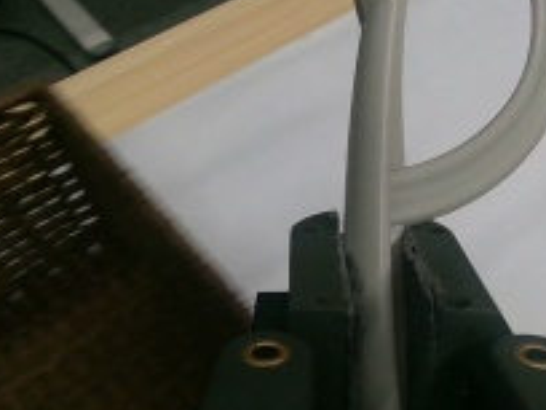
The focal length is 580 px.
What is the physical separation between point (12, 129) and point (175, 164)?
5.52 inches

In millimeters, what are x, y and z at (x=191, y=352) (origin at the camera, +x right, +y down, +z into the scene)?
(-44, 80, 316)

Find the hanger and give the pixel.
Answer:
(370, 146)

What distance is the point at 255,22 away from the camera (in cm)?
52.5

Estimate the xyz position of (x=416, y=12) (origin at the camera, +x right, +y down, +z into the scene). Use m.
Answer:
(0.124, -0.165, 0.496)

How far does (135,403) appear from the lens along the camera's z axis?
303mm

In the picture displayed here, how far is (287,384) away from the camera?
64 millimetres

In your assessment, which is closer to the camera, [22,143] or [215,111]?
[22,143]

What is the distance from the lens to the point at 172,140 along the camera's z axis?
0.422 m

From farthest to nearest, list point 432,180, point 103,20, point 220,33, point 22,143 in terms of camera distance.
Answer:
point 103,20, point 220,33, point 22,143, point 432,180

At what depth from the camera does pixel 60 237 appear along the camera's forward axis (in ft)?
1.116

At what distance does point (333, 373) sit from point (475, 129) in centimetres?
37.8

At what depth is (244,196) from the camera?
39.1 centimetres

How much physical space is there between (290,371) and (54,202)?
285 millimetres

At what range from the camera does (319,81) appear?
0.451m

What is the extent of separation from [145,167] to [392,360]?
0.344 metres

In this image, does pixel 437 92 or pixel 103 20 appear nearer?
pixel 437 92

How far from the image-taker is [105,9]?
5.549ft
